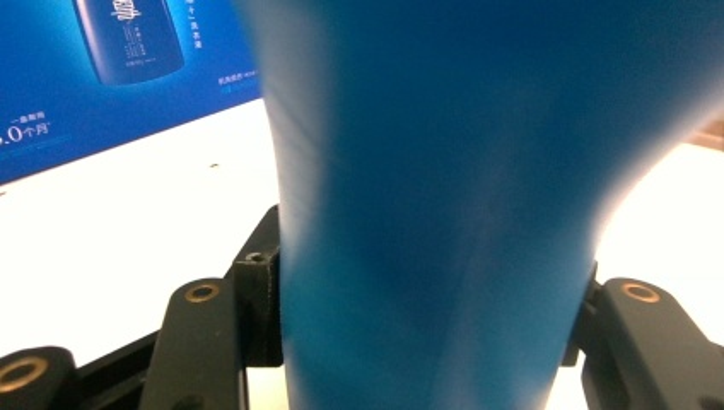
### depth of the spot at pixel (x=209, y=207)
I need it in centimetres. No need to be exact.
About 23 centimetres from the camera.

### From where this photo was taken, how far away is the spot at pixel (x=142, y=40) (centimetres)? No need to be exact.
About 28 centimetres.

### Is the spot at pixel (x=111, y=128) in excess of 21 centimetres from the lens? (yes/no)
Yes.

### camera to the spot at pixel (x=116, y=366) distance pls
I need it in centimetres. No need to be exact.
It's 6 centimetres away.

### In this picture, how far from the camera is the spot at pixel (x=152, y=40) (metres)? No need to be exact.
0.29 metres.

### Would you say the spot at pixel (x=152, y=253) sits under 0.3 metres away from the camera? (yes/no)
Yes.

